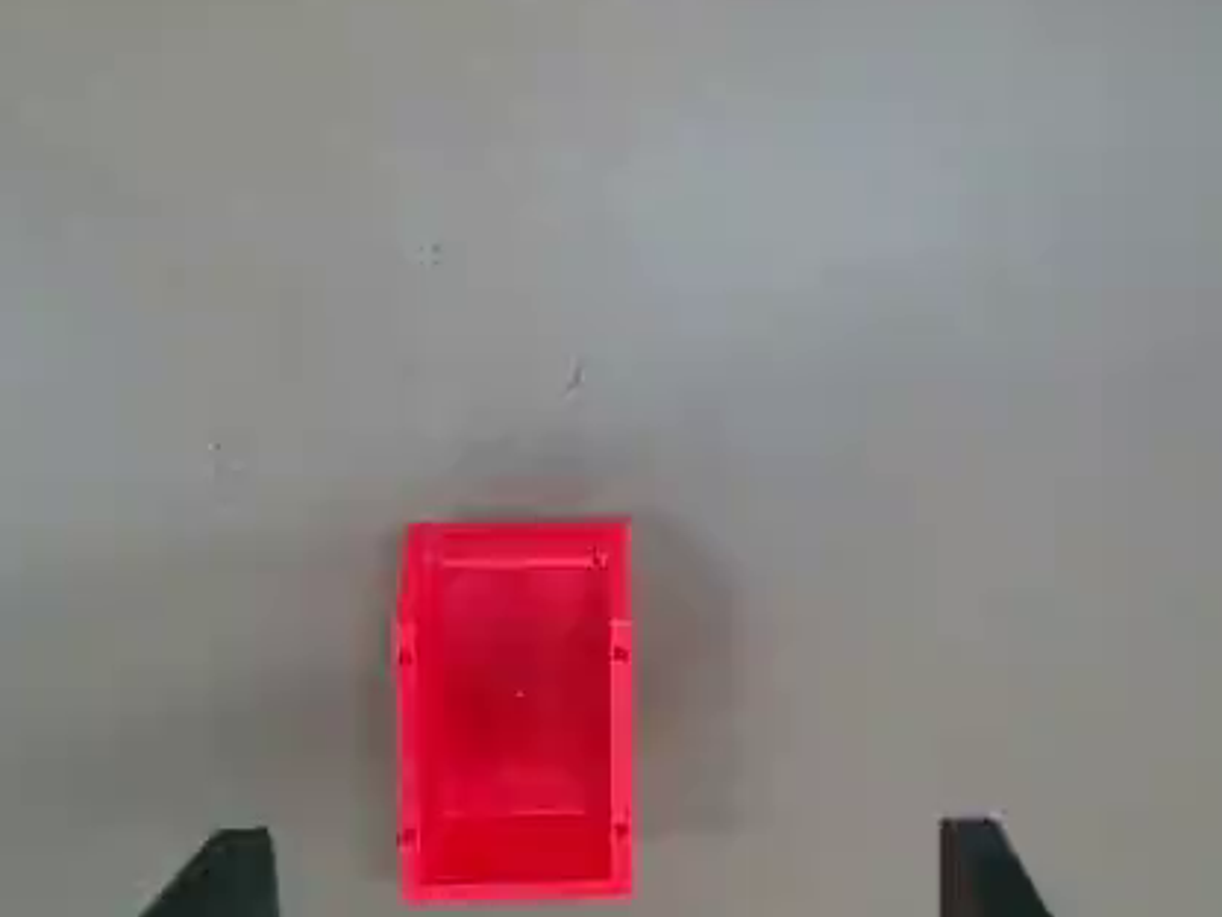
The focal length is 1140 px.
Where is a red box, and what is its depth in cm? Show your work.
Pixel: (512, 642)
Edges: (512, 524), (512, 897)
Apparent span = 897 - 524 = 373 px
Real span ~ 18.5 cm
Depth = focal length * real span / apparent span = 1140 * 18.5 / 373 = 56.5 cm
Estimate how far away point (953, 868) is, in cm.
13.8
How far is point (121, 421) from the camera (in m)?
0.60
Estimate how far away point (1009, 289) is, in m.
0.61
